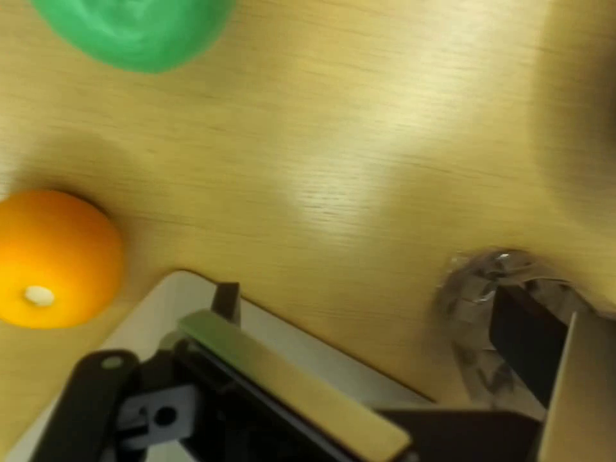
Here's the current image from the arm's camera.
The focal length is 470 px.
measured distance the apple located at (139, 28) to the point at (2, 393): 32 centimetres.
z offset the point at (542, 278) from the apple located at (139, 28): 15 centimetres.
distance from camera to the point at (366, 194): 28 centimetres.
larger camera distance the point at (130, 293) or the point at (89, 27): The point at (130, 293).
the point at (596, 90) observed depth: 27 centimetres.
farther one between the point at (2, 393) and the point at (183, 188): The point at (2, 393).
